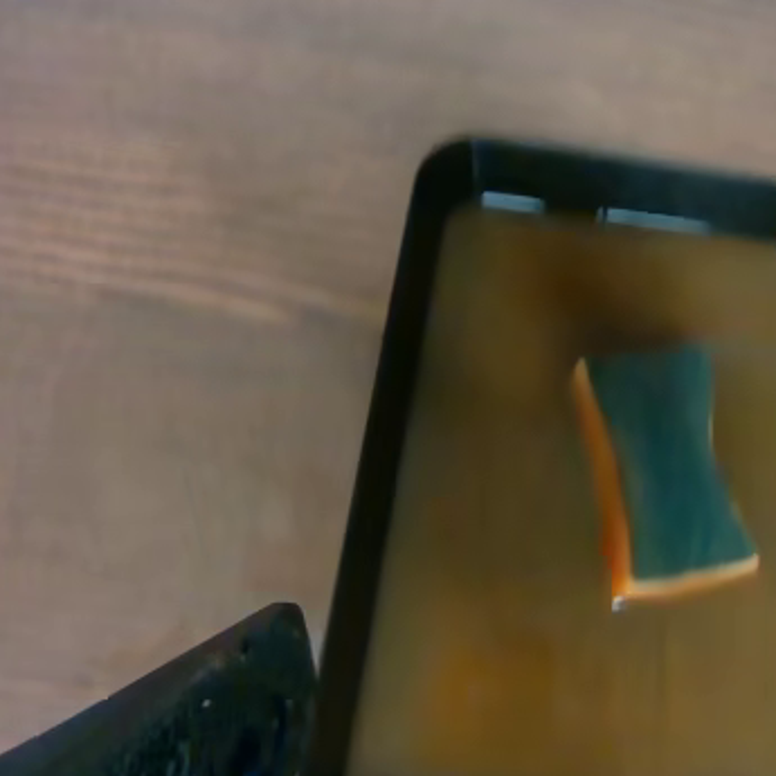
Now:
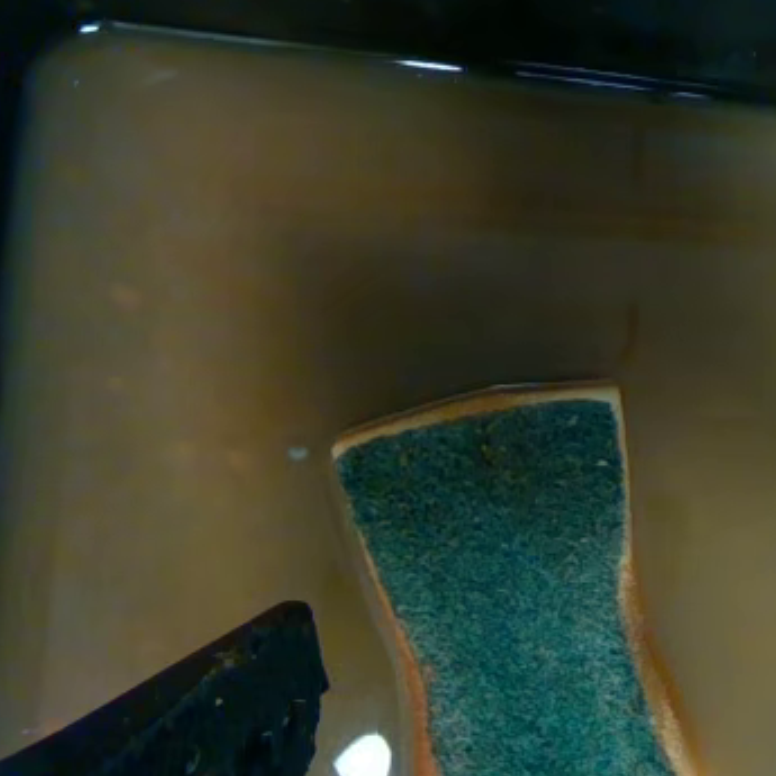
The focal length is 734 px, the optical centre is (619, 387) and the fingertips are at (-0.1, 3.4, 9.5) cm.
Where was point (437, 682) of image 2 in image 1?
[627, 463]
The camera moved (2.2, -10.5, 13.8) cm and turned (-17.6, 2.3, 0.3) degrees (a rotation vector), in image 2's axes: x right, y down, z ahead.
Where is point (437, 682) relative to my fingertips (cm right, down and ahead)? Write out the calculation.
Same point in image 1: (627, 463)
Lens distortion: small
Without the rotation = (627, 463) rotated by (17.6, -2.3, -0.3) degrees = (597, 235)
Shift in y = 235 - 682 = -447 px
Pixels from centre = 235 - 387 = -152 px
Depth = (focal length × move down - pixels from centre × move ahead) / shift = (734 × (-10.5) - (-152) × 13.8) / (-447) = (-7707 - (-2097.6)) / (-447) = -5609.4 / (-447) = 12.5 cm
Right of the camera = (x - centre x) × depth / focal length = (437 - 619) × 12.5 / 734 = -3.1 cm
Down from the camera = (y - centre y) × depth / focal length = (682 - 387) × 12.5 / 734 = 5.0 cm
From the fingertips = (right, down, depth) - fingertips = (-3.1, 5.0, 12.5) - (-0.1, 3.4, 9.5) = (-3.0, 1.6, 3.0) cm
Is that point where the fingertips would close? no
